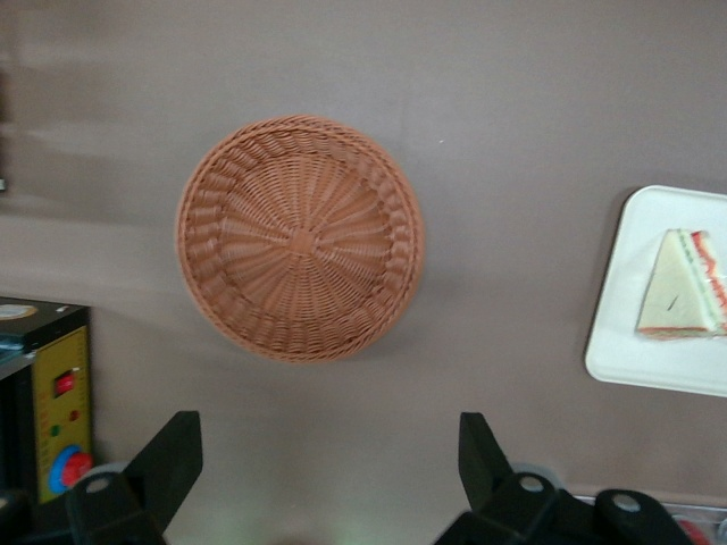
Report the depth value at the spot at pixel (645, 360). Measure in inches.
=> 23.6
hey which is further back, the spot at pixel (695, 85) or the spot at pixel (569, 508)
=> spot at pixel (695, 85)
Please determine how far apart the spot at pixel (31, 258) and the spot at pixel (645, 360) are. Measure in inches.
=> 32.8
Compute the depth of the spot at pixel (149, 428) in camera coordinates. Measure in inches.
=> 24.6
